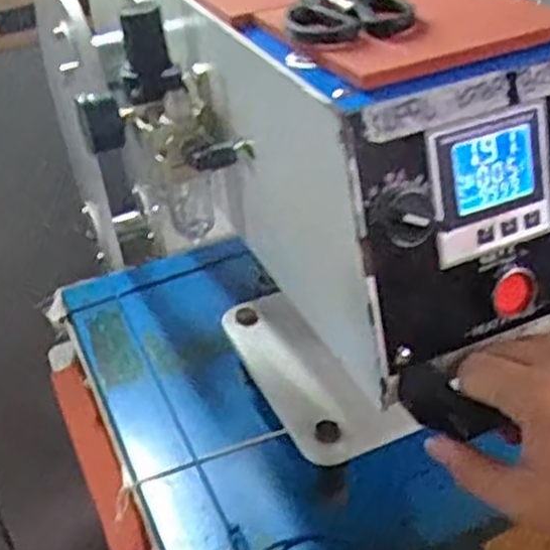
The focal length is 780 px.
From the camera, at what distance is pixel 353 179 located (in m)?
0.363

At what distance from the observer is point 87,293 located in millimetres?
824

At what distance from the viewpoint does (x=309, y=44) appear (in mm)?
408

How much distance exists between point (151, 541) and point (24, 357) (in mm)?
621

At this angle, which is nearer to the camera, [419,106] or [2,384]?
[419,106]

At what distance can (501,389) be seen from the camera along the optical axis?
0.369 meters

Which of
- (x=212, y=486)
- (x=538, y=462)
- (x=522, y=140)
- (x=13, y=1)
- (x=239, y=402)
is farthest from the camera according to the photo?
(x=13, y=1)

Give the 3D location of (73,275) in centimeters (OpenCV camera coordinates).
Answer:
(-29.0, 0.1, 112.7)

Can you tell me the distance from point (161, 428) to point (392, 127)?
38.4 cm

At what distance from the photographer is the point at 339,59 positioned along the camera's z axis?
388mm

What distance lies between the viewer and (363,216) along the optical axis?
0.371 metres

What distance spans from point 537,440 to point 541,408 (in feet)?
0.050

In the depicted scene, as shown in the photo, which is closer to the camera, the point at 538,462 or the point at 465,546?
the point at 538,462

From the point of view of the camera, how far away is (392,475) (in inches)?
22.50

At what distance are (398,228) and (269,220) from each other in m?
0.150

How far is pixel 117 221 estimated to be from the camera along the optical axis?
3.152ft

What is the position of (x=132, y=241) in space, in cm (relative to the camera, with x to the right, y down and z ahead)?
(-16.9, -4.0, 92.9)

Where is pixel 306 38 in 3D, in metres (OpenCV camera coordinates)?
(0.017, -0.124, 0.409)

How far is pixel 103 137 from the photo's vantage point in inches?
21.72

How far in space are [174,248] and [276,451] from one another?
1.144 feet

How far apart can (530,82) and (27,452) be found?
0.991 metres

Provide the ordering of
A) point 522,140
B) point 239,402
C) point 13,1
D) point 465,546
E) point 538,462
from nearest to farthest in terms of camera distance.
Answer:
1. point 538,462
2. point 522,140
3. point 465,546
4. point 239,402
5. point 13,1

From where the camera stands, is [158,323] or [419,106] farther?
[158,323]
